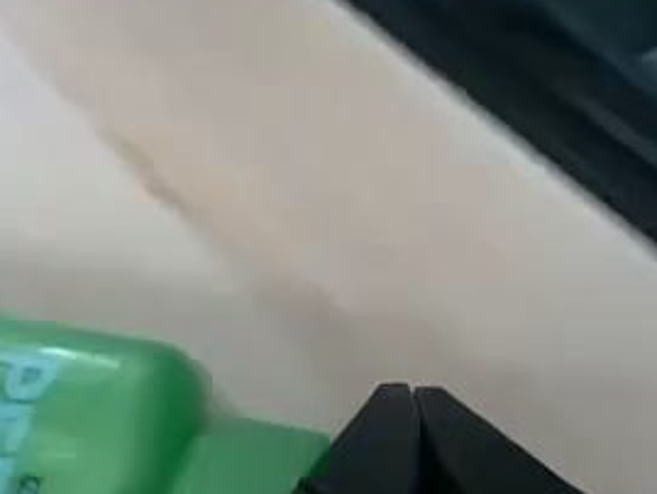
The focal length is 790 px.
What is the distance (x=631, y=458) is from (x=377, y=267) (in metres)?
0.048

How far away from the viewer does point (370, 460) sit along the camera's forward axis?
78 mm

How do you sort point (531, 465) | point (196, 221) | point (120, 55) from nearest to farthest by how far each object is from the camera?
point (531, 465) < point (196, 221) < point (120, 55)

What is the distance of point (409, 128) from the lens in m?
0.142

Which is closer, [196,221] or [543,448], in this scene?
[543,448]

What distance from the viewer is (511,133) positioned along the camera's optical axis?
140 millimetres

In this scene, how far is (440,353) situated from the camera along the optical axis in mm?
120

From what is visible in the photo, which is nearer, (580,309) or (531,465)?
(531,465)

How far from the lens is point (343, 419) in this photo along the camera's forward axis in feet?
0.380

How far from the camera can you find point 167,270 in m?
0.131

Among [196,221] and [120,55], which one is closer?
[196,221]

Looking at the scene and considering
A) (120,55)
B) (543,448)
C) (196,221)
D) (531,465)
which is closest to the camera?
(531,465)

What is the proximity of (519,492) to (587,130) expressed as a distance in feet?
0.279

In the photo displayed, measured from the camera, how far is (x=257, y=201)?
0.137 meters

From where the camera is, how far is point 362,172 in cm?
13.8

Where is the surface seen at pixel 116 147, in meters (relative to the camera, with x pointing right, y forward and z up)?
(-0.038, 0.144, 0.018)

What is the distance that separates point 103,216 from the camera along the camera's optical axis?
0.450 ft

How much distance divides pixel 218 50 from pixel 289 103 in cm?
2.0

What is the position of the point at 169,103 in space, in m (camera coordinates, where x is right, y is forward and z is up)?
(-0.029, 0.149, 0.026)

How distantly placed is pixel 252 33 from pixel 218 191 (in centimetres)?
3.7

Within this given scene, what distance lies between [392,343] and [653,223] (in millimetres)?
48

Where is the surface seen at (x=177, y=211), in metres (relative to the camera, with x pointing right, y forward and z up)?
(-0.026, 0.137, 0.006)

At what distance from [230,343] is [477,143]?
0.055 m
